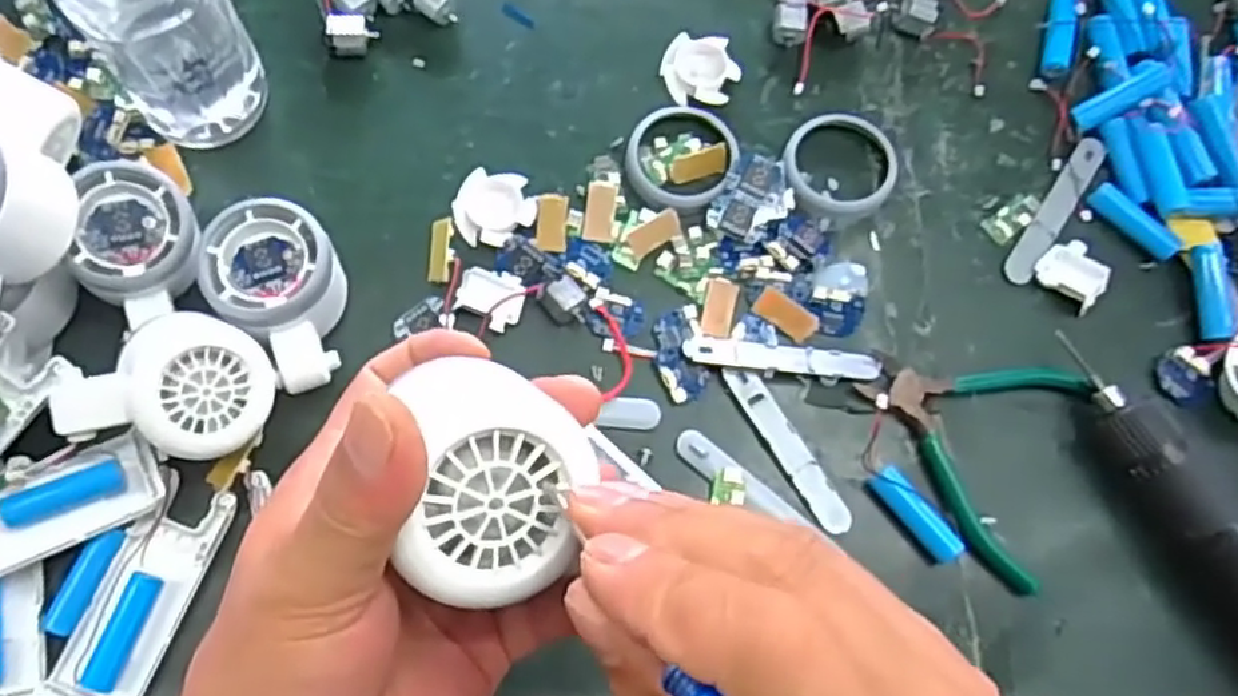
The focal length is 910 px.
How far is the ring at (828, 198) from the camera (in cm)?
47.9
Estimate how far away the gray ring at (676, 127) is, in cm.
47.8
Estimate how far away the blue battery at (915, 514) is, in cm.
42.6
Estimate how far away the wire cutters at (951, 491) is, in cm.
43.8
